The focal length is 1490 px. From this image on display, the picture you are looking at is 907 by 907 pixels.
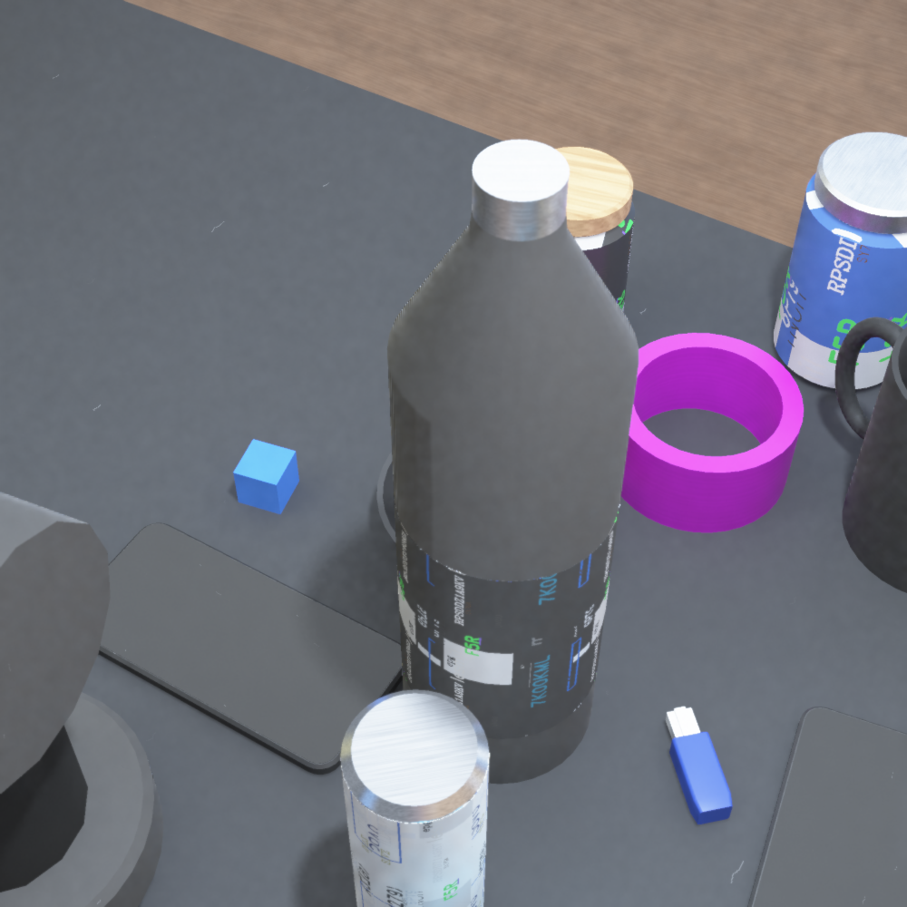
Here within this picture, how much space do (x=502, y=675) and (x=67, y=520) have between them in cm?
19.2

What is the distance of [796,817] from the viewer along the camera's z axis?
2.125 feet

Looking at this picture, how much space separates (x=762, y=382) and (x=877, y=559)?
0.109m

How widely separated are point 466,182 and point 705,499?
0.998 ft

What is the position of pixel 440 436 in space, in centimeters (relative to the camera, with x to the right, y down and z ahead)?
(-0.4, -0.6, 50.1)

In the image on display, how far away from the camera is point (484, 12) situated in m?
2.350

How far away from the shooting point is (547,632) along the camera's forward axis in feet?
1.905

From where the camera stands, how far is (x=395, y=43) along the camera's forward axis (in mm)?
2295

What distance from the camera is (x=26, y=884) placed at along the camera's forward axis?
0.599 meters

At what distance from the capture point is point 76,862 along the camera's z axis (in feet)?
1.987

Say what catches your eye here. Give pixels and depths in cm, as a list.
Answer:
- mug (879,456): 70.2 cm
- bottle (510,464): 49.9 cm

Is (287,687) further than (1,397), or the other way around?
(1,397)

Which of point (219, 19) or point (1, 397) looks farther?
point (219, 19)

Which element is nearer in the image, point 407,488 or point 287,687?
point 407,488

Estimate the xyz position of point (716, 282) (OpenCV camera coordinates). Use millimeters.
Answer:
(156, -101, 882)

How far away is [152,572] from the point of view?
0.733 metres

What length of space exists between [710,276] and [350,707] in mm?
361

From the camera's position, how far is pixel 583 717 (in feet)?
2.181
